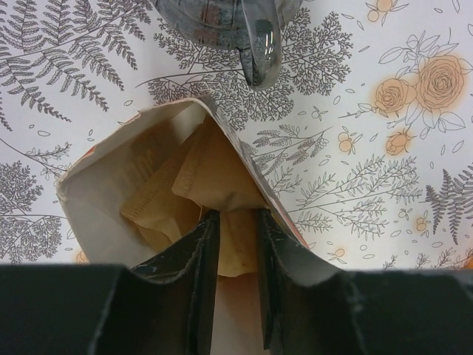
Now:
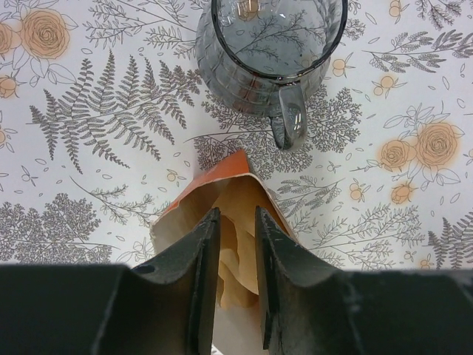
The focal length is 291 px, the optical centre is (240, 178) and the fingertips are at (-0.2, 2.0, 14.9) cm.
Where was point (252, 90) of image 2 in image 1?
[212, 6]
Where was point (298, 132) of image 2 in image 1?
[271, 59]
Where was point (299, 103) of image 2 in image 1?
[271, 20]
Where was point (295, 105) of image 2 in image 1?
[265, 22]
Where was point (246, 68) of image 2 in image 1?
out of view
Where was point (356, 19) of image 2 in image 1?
out of view
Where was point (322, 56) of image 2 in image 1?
out of view
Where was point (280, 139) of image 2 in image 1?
[249, 74]
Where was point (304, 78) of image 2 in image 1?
out of view
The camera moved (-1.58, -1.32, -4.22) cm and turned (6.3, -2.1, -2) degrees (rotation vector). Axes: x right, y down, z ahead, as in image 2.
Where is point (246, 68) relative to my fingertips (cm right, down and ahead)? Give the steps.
Match in image 1: out of view, so can't triangulate
Depth by eye ~ 16.4 cm
Right of the camera = (x - centre x) * depth / focal length = (246 - 240) * 16.4 / 291 = 0.3 cm
Down from the camera = (y - centre y) * depth / focal length = (68 - 178) * 16.4 / 291 = -6.2 cm
Offset = (right, down, depth) - fingertips = (0.3, -6.2, 16.4) - (-0.2, 2.0, 14.9) = (0.5, -8.2, 1.5) cm
If I closed now, would that point be between the fingertips? no
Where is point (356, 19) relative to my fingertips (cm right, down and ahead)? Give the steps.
Match in image 1: out of view, so can't triangulate
Depth by eye ~ 25.2 cm
Right of the camera ~ 10.2 cm
Down from the camera ~ -13.9 cm
Offset = (right, down, depth) - fingertips = (10.2, -13.9, 25.2) - (-0.2, 2.0, 14.9) = (10.4, -15.9, 10.3) cm
If I closed now, would that point be between the fingertips? no
